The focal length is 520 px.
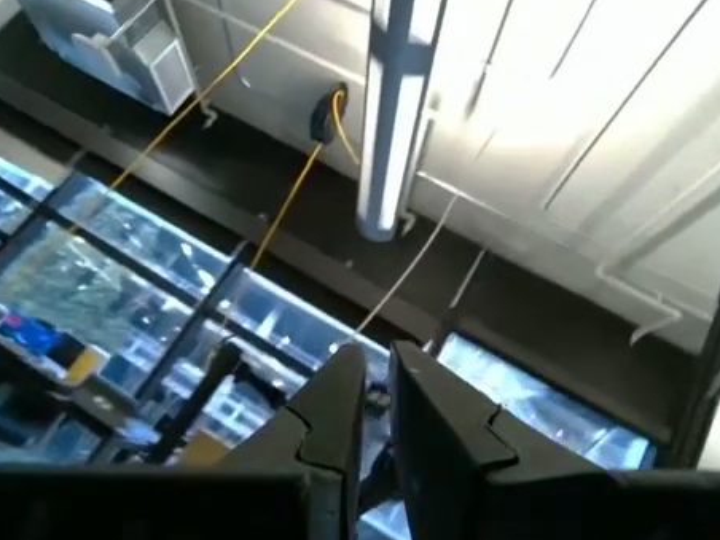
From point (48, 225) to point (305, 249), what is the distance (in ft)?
5.867

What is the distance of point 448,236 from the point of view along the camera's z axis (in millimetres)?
3494

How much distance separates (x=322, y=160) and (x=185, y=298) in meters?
1.326

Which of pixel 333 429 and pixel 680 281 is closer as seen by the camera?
pixel 333 429

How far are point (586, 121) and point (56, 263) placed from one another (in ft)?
10.769

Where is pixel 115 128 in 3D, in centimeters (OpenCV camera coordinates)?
(-173.1, -100.1, 354.6)

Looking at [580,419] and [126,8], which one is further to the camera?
[580,419]

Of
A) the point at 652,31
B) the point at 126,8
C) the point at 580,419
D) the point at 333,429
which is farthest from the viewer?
the point at 580,419

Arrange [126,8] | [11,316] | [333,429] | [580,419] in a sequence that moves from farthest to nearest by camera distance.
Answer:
[580,419] → [126,8] → [11,316] → [333,429]

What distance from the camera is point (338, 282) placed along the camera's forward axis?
3.338 meters

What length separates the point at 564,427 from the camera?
3.298 meters

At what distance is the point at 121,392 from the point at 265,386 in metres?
0.887

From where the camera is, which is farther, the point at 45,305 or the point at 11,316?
the point at 45,305

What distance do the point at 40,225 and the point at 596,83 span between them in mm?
3424

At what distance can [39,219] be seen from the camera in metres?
3.401

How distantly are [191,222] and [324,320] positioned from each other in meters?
1.145

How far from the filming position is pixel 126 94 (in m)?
3.613

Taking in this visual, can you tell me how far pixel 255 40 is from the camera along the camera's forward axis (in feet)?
9.504

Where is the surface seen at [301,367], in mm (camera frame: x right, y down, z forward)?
(-380, 627, 3301)

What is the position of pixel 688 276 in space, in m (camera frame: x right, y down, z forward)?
(1.741, 0.035, 2.818)

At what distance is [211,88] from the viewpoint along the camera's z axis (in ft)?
11.380

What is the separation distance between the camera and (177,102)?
3.373 m

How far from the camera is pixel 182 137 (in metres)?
3.572
